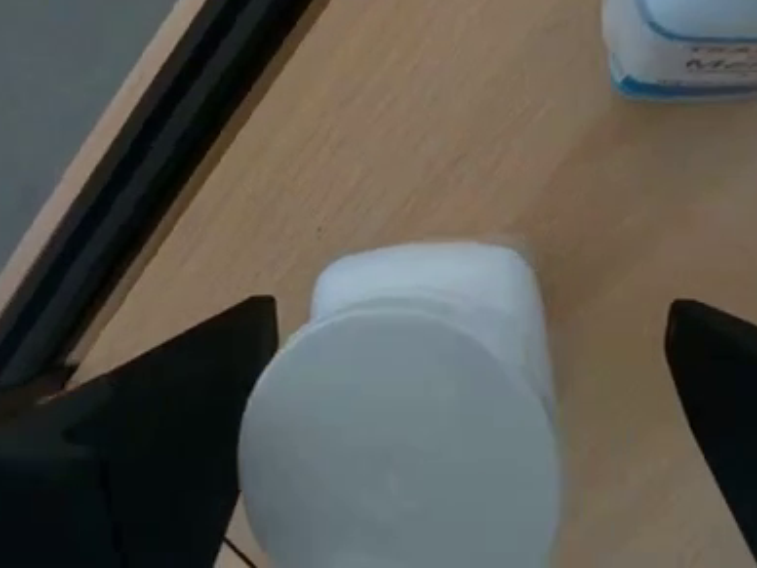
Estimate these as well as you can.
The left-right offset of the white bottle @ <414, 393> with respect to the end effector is 1.1 cm left.
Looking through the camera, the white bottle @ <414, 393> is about 7.1 cm away.
